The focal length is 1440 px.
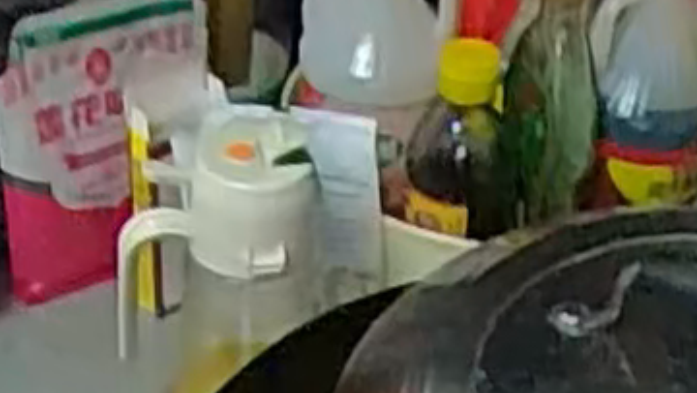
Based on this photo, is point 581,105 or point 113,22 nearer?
point 581,105

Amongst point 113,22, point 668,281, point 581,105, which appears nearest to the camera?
point 668,281

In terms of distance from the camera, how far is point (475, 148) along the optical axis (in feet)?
2.478

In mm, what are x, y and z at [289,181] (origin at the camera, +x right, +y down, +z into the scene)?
(-27, -7, 672)

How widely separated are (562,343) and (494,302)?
0.042 m

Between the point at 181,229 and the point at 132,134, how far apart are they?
121 millimetres

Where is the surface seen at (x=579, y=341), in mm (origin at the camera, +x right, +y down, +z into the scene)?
(77, 49, 477)

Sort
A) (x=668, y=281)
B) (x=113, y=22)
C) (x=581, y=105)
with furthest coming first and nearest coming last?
(x=113, y=22)
(x=581, y=105)
(x=668, y=281)

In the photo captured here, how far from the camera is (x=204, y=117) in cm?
79.9

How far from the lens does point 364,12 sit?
77.2 cm

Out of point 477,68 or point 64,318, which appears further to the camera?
point 64,318

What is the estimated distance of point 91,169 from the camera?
82.9cm

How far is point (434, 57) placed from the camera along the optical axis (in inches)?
29.94

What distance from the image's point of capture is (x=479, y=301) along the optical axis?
1.717ft

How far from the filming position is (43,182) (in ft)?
2.732

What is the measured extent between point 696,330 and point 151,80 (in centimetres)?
44.7

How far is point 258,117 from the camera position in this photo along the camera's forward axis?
759 millimetres

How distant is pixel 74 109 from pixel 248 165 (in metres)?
0.187

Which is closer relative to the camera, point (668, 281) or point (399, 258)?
point (668, 281)

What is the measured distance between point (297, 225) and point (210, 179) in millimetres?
46

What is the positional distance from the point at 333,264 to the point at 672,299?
14.49 inches

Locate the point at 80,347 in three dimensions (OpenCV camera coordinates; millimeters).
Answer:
(-153, 87, 835)

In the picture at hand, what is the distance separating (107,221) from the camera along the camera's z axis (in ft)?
2.777
